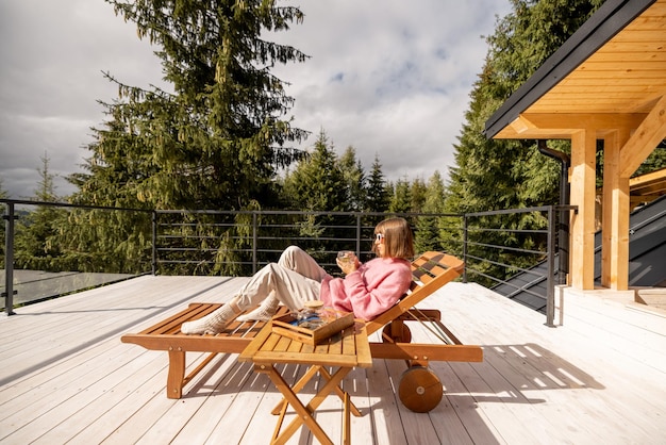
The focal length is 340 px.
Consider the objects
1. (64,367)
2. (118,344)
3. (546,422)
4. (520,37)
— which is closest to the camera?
(546,422)

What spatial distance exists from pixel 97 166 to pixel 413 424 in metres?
10.1

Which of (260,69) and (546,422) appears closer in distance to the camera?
(546,422)

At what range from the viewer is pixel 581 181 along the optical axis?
2.92 meters

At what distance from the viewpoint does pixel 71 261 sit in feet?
35.2

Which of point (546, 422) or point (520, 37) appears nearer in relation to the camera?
point (546, 422)

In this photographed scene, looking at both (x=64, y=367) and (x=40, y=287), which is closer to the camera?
(x=64, y=367)

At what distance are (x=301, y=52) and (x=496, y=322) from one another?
7.80 meters

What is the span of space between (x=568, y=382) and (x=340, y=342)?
4.82 feet

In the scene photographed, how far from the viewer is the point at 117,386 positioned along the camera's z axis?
6.00ft

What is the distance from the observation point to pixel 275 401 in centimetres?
169

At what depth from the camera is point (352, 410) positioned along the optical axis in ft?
5.25

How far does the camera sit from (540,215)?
9758mm

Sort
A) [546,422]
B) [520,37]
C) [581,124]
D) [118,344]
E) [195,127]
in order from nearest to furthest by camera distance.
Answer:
[546,422] < [118,344] < [581,124] < [195,127] < [520,37]

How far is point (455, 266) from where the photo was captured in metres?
1.83

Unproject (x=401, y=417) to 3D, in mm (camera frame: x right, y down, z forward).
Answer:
(315, 898, 1558)

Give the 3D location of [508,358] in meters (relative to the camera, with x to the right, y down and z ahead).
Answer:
(1.17, 0.91, 2.27)

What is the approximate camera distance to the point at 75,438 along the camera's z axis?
4.56 feet

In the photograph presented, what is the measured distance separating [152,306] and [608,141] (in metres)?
4.57

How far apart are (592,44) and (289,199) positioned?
7976 millimetres

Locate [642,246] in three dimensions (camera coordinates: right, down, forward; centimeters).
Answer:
(371, 29, 407)

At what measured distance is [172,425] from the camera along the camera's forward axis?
148cm

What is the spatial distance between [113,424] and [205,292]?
2701mm
